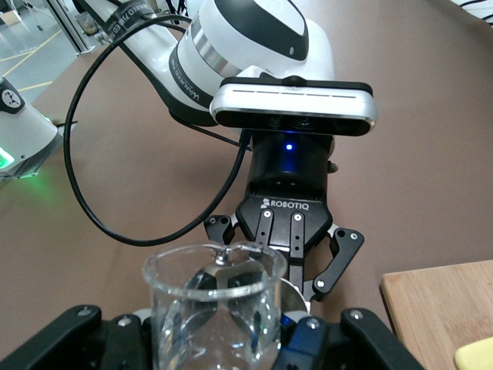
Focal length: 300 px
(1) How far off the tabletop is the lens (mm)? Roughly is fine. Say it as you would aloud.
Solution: Three hundred ten millimetres.
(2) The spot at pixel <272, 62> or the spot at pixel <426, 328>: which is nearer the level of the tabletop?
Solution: The spot at pixel <426, 328>.
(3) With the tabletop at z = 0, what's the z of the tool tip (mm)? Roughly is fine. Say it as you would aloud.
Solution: One hundred fifty-eight millimetres.
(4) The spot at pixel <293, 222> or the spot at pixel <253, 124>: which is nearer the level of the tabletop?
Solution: The spot at pixel <293, 222>.
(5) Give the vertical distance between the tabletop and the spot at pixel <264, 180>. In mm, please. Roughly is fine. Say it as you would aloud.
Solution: One hundred forty-five millimetres.
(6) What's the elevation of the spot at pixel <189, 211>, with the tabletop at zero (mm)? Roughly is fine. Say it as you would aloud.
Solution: Zero millimetres.
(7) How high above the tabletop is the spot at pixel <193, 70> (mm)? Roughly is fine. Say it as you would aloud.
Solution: Two hundred three millimetres.
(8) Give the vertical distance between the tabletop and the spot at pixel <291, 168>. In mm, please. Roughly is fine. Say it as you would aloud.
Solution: One hundred fifty-two millimetres.
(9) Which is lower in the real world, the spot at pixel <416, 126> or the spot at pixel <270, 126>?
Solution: The spot at pixel <416, 126>.
